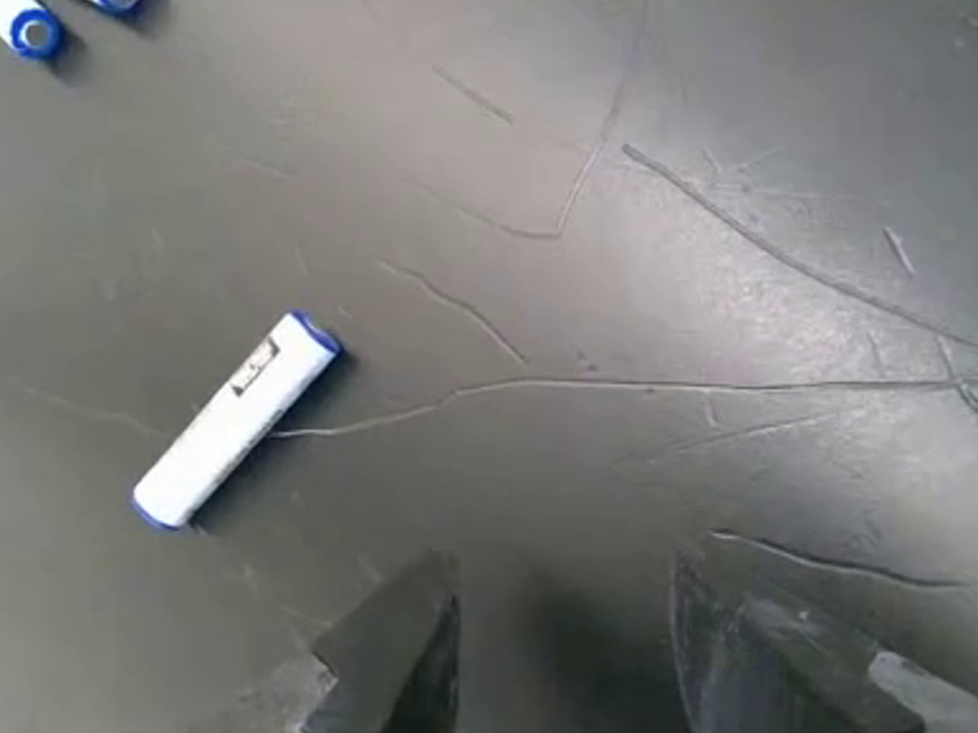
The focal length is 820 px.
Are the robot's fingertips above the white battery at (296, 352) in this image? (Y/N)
N.
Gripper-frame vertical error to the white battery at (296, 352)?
The gripper should go 0.023 m up.
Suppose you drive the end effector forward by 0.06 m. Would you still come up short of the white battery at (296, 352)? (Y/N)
N.
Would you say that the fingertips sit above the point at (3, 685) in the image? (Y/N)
Y.
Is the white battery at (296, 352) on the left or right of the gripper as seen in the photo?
From what I can see, left.
